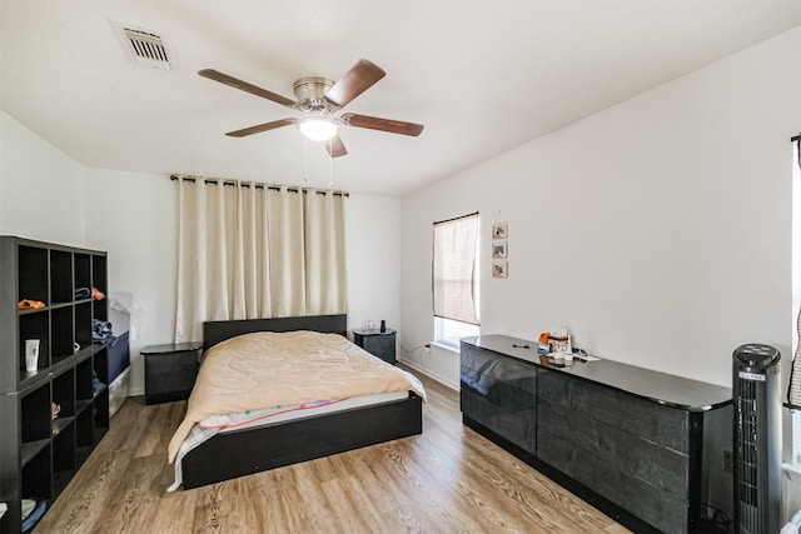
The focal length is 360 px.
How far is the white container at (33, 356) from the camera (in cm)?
216.6
